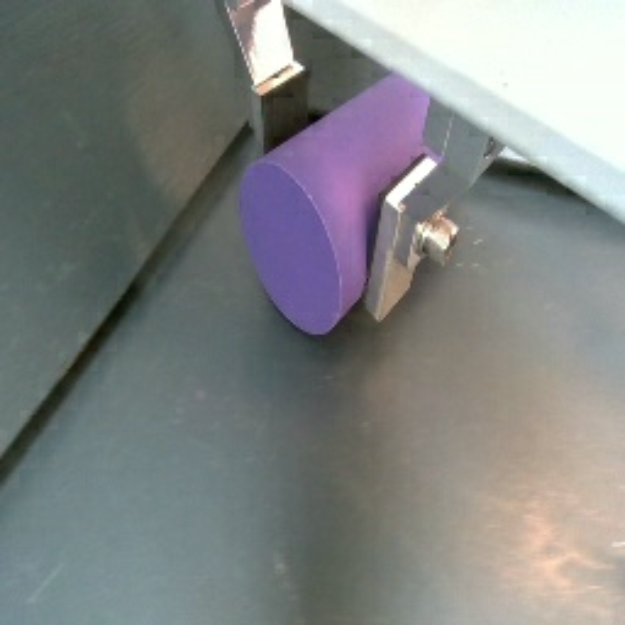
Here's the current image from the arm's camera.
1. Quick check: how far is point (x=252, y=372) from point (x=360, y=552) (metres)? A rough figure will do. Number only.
0.06
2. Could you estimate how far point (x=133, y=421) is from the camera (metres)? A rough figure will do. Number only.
0.13
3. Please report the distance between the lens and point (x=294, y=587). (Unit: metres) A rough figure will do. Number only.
0.11
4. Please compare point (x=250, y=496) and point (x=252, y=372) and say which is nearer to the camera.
point (x=250, y=496)
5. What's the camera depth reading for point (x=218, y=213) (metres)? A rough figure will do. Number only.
0.19
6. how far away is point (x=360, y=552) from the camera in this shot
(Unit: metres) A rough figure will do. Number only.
0.11
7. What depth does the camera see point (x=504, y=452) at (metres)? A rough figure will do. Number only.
0.13
